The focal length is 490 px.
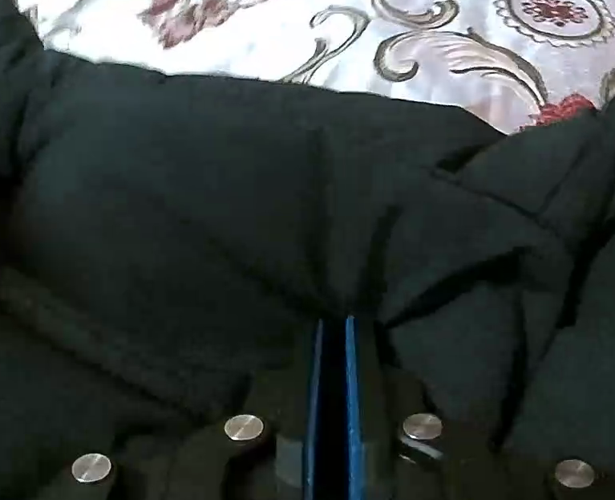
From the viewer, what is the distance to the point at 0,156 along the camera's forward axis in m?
0.161

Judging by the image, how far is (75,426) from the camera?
9.6cm

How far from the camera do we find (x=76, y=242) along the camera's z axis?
0.126 m

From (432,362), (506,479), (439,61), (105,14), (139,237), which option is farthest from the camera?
(105,14)

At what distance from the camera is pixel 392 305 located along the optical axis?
0.109 m

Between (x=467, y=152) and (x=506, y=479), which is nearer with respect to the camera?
(x=506, y=479)

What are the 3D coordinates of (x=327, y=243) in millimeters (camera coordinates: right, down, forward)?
(5, -1, 117)

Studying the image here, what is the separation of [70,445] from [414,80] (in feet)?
0.564

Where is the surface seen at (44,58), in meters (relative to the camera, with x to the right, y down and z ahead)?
(-0.122, -0.084, 0.192)

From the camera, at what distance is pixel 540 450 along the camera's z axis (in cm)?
8.7

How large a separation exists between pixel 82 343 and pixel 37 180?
6.4cm

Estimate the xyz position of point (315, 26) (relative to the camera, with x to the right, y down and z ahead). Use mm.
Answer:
(3, -106, 219)

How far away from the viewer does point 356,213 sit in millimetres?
117

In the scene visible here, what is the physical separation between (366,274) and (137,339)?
0.185 ft

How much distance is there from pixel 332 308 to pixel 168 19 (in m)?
0.224

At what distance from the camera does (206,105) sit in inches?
5.56

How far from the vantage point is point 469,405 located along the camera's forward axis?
0.094 meters

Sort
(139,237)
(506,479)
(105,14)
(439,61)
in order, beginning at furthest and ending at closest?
1. (105,14)
2. (439,61)
3. (139,237)
4. (506,479)

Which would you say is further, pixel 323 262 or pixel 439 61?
pixel 439 61

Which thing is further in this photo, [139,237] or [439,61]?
[439,61]

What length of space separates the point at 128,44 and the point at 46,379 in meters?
0.211

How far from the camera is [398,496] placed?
0.208 feet

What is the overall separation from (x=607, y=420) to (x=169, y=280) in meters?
0.104
